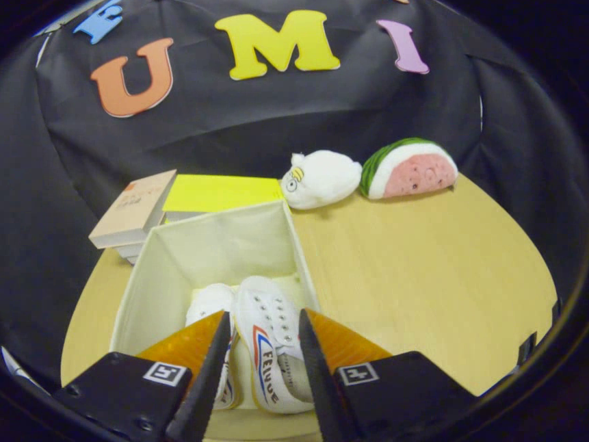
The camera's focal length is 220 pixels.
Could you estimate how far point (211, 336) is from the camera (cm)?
Roughly 10.3 cm from the viewpoint.
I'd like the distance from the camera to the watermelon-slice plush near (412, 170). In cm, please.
45.6 cm, roughly.
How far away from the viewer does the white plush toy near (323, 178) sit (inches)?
The white plush toy near (323, 178) sits about 18.0 in away.
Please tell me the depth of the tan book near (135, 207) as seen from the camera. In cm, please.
36.3 cm from the camera.
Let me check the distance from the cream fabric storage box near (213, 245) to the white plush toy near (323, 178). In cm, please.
That's roughly 28.3 cm.
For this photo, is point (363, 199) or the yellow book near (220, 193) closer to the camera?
The yellow book near (220, 193) sits closer.
